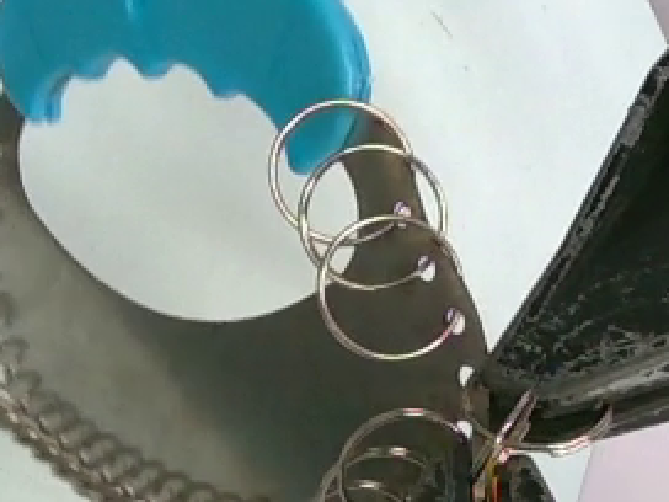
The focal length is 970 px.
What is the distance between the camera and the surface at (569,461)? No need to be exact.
roughly 32 inches

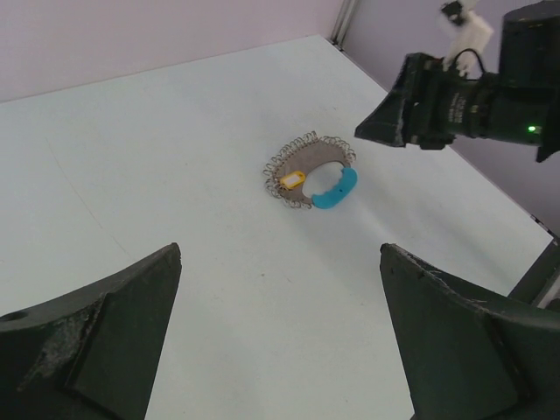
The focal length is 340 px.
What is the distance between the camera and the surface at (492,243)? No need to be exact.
roughly 24 inches

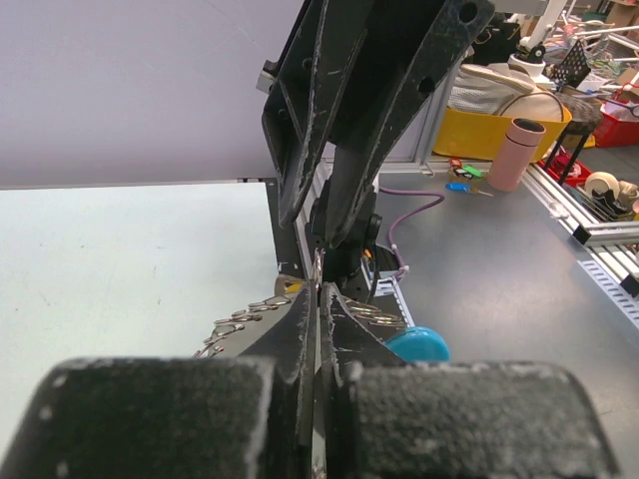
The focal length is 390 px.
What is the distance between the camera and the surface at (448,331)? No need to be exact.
roughly 21 inches

